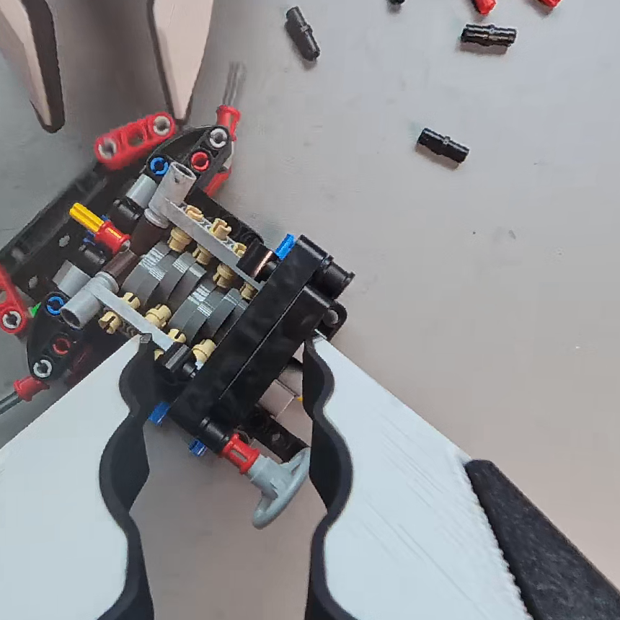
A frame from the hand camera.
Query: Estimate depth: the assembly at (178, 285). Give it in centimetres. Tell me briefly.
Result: About 15.8 cm from the camera.
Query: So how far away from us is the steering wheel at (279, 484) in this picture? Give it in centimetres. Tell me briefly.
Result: Somewhere near 13.0 cm.
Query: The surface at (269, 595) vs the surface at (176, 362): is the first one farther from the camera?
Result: yes
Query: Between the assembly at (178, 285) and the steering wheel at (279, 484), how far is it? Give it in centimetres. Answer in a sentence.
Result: I'd say 6.2 cm.
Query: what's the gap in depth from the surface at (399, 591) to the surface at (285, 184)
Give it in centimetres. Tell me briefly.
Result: 12.6 cm behind.
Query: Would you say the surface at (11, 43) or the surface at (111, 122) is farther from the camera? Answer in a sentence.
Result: The surface at (111, 122), it's more distant.
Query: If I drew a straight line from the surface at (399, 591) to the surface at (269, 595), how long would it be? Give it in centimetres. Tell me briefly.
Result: 11.9 cm
